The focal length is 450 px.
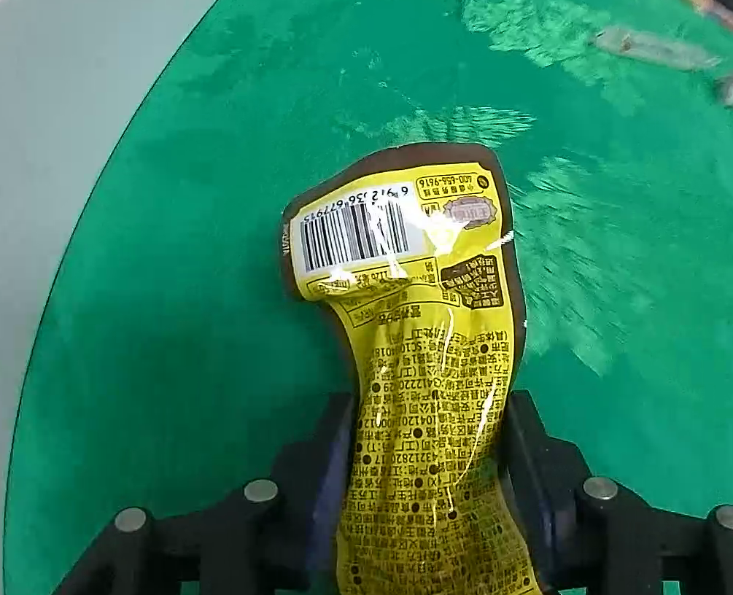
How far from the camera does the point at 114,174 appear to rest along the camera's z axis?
167mm

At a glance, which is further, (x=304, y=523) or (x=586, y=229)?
(x=586, y=229)

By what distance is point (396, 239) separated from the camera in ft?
0.34

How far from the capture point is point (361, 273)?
106 millimetres

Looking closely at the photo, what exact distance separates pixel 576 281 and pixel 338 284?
4.20 inches

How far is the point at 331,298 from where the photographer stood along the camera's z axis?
0.11 meters

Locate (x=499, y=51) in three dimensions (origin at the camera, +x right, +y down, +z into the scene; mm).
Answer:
(76, -149, 233)

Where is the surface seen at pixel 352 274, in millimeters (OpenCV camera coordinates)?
(-3, -5, 107)

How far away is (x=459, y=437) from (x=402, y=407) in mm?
15

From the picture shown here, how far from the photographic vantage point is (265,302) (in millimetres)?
150

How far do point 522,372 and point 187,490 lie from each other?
117 mm

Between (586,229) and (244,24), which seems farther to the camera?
(244,24)

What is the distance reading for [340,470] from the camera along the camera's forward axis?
9.2 cm

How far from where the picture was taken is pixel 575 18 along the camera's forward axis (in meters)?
0.28

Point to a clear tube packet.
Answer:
(648, 47)

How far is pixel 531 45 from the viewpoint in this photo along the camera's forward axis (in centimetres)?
24.3

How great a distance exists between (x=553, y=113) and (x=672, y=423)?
167 mm

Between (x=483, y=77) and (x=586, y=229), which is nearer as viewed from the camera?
(x=586, y=229)

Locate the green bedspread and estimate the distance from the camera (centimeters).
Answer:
(641, 262), 17.4 centimeters

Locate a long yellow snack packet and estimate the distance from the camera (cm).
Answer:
(415,313), 10.4 cm
